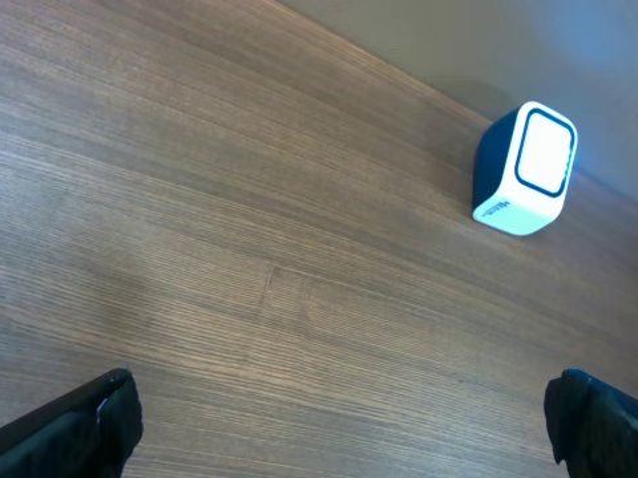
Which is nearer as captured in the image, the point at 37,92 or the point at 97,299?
the point at 97,299

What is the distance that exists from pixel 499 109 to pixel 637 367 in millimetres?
368

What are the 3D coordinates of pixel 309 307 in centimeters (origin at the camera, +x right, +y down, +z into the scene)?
(-0.8, 5.9, 37.4)

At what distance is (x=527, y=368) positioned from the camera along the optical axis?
443 mm

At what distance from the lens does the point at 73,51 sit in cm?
36.7

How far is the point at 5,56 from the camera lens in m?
0.35

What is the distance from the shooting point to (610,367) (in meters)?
0.49

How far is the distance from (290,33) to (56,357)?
36.8 cm

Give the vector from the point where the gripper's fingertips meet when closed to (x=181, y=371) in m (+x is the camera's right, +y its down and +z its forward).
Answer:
(-0.106, 0.063, 0.228)

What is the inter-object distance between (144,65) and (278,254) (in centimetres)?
20.2

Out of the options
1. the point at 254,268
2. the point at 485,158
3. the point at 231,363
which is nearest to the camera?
the point at 231,363

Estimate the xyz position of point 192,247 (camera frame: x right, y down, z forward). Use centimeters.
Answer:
(-10.1, 0.7, 35.3)

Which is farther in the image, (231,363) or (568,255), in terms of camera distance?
(568,255)

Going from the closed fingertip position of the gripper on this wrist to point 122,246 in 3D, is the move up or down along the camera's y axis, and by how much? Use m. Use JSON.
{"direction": "up", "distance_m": 0.029}

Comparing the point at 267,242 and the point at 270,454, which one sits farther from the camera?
the point at 267,242

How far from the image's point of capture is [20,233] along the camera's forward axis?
0.31m

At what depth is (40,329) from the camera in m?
0.30

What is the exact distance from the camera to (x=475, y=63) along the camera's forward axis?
477mm

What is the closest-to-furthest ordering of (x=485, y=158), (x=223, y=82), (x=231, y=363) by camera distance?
(x=231, y=363)
(x=223, y=82)
(x=485, y=158)

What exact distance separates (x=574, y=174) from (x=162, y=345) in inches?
22.10

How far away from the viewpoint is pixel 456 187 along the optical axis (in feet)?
1.58

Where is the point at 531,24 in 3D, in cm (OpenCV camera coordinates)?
(21.5, -21.8, 42.1)

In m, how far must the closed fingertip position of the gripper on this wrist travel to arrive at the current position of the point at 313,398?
0.28

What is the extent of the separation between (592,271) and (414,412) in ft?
1.07

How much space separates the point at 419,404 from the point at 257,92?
330 millimetres

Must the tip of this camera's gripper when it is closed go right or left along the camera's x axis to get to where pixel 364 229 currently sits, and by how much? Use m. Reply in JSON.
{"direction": "right", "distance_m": 0.039}

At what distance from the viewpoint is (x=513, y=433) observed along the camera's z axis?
412 millimetres
